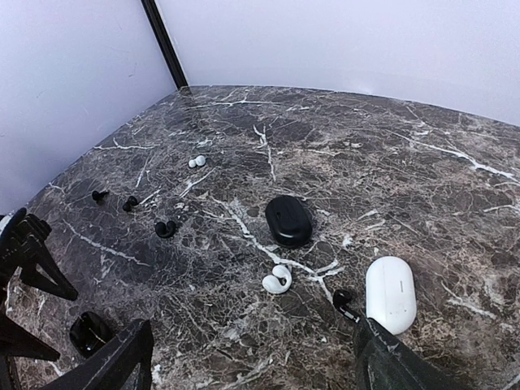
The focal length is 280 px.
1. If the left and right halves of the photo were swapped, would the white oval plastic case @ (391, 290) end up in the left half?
Yes.
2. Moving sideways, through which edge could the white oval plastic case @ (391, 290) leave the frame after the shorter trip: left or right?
Right.
